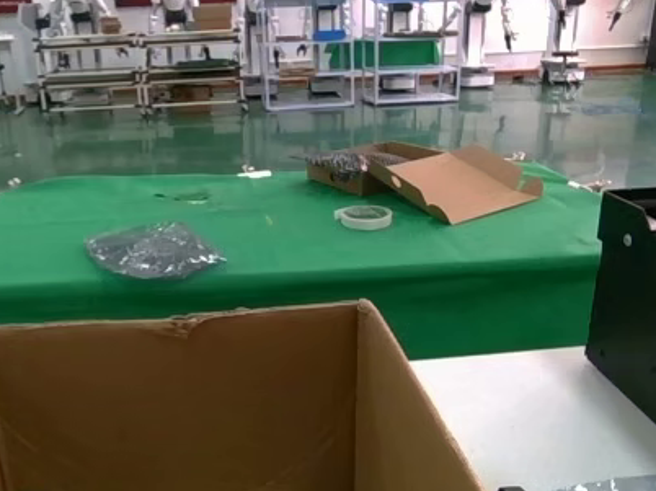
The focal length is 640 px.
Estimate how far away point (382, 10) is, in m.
6.238
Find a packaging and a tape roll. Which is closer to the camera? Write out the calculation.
Packaging: pixel (469, 183), depth: about 116.9 cm
Tape roll: pixel (363, 219), depth: about 105.3 cm
Comparison: 105.3 < 116.9
Answer: tape roll
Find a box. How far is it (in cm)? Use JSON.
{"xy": [250, 465], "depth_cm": 41.5}
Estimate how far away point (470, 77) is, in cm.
680.2
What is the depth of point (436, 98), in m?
6.472
